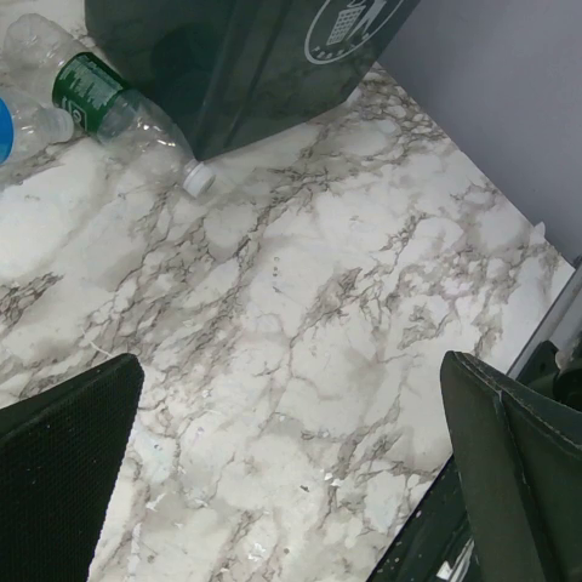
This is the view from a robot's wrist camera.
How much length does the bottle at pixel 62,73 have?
242mm.
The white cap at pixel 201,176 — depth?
514mm.
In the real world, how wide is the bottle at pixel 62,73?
59mm.
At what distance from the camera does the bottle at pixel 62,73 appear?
483mm.
